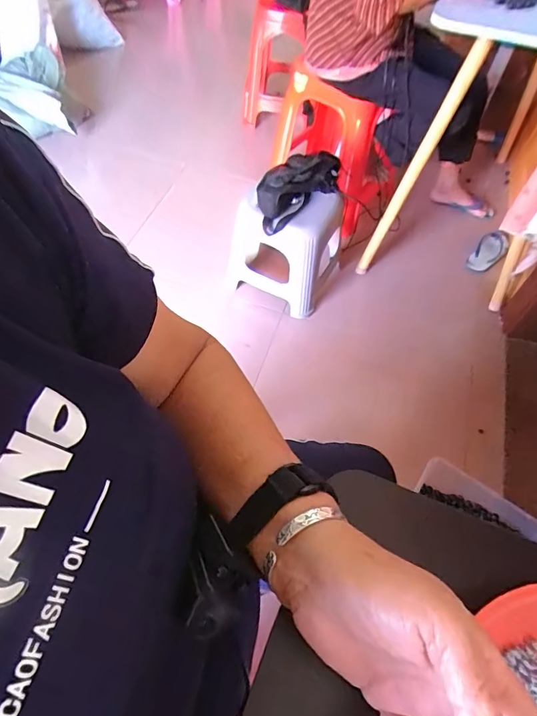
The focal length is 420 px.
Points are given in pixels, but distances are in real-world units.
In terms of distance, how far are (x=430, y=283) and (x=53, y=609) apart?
1.625m

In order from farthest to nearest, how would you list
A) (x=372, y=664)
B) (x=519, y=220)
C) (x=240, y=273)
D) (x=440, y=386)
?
(x=440, y=386)
(x=240, y=273)
(x=519, y=220)
(x=372, y=664)

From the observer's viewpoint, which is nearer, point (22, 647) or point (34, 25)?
point (22, 647)

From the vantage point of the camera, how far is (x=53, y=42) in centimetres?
183.5

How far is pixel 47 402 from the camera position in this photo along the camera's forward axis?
0.184 meters

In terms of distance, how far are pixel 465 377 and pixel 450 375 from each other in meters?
0.048

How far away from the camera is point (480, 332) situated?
1.494 meters

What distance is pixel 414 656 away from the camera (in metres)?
0.188

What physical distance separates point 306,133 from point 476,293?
100.6cm

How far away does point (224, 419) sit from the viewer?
11.52 inches

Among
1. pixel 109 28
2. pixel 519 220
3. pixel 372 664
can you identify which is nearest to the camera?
pixel 372 664

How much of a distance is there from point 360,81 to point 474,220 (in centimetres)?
77.4

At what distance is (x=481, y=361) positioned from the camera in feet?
4.834

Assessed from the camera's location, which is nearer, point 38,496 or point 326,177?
point 38,496

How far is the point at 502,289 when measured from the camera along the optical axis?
136.8cm

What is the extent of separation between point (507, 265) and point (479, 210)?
1.808 feet

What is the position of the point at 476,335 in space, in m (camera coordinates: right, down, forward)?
(0.736, -0.081, 1.501)

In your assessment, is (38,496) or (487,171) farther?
(487,171)

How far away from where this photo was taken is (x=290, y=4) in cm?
158.4

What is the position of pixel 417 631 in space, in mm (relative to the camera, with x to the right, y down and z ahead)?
(65, 119, 185)

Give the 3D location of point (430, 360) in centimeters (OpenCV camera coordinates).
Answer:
(58.9, 0.8, 154.1)

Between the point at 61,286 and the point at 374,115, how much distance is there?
4.501 feet

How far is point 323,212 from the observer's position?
128.5 centimetres
